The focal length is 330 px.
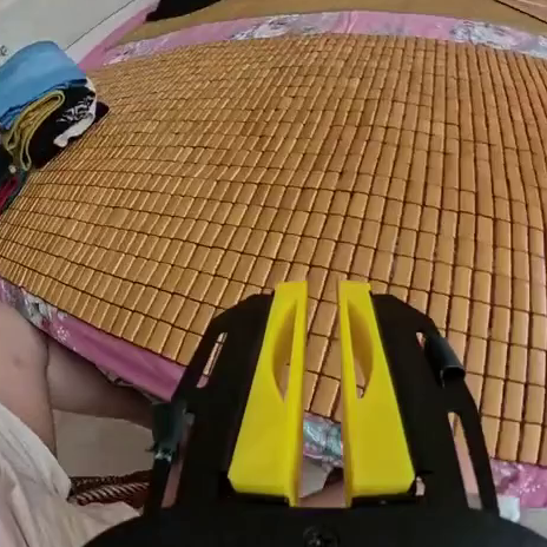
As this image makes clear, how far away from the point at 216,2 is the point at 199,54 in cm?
58.0

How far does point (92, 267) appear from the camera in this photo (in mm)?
478

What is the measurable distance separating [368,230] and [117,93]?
826 millimetres

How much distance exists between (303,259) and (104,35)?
149.5cm

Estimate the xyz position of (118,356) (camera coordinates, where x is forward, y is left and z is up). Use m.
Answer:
(0.415, 0.210, -0.109)

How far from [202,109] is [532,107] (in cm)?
62.5

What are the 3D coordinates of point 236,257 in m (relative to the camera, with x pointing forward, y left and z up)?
(0.412, 0.046, 0.020)

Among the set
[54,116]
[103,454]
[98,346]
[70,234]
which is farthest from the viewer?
[103,454]

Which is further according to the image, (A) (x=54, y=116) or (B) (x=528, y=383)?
(A) (x=54, y=116)

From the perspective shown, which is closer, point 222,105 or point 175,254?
point 175,254

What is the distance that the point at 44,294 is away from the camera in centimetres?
48.4

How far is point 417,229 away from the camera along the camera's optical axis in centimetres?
36.7

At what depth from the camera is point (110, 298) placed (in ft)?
1.431

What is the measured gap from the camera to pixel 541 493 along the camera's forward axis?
214mm

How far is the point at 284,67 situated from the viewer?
634 mm

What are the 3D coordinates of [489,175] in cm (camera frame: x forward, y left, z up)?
(37.5, -28.9, 13.7)

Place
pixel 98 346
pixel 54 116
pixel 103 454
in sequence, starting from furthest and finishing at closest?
pixel 103 454, pixel 54 116, pixel 98 346

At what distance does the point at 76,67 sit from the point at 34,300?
0.612 m

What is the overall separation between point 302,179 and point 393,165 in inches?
5.05

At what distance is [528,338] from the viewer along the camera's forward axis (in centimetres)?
27.2

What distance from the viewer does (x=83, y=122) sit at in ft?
2.274

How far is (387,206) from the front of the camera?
389 millimetres
